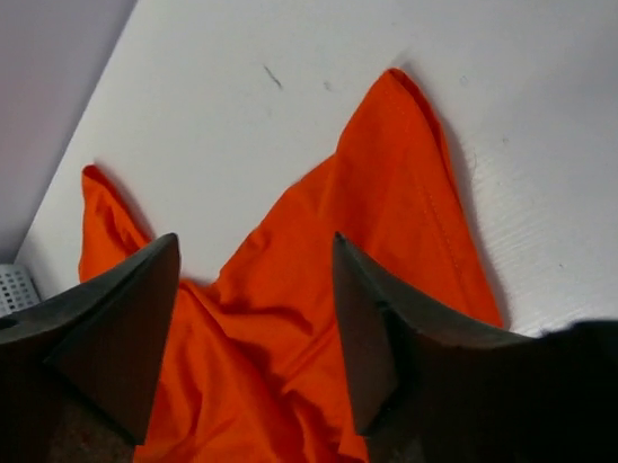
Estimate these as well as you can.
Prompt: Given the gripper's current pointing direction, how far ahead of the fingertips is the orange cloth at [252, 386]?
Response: ~28 millimetres

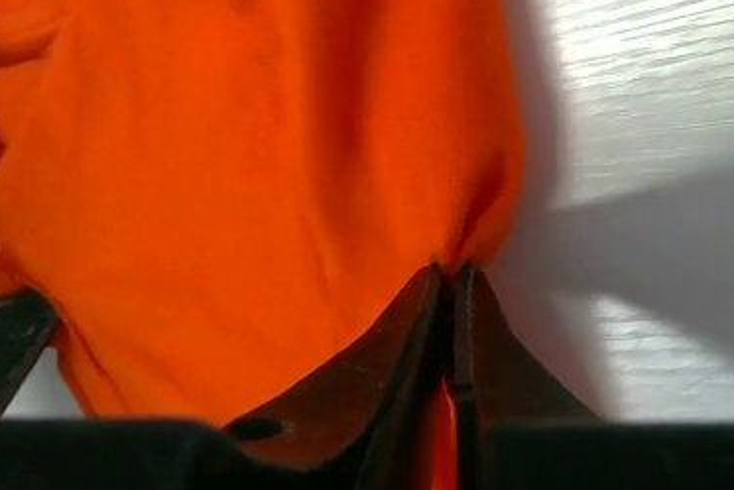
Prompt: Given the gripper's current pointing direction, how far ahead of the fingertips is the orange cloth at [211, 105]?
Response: ~51 millimetres

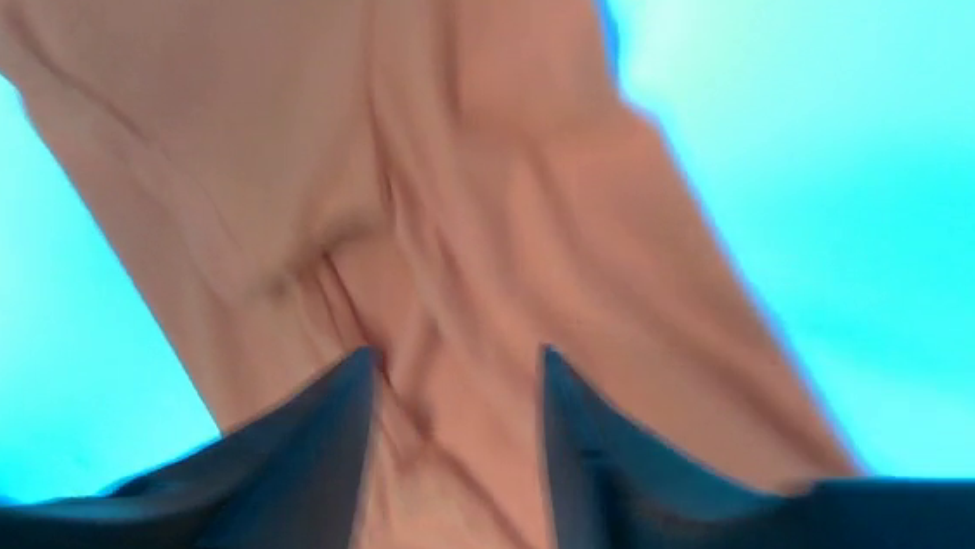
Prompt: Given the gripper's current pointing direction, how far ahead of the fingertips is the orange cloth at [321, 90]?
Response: ~128 millimetres

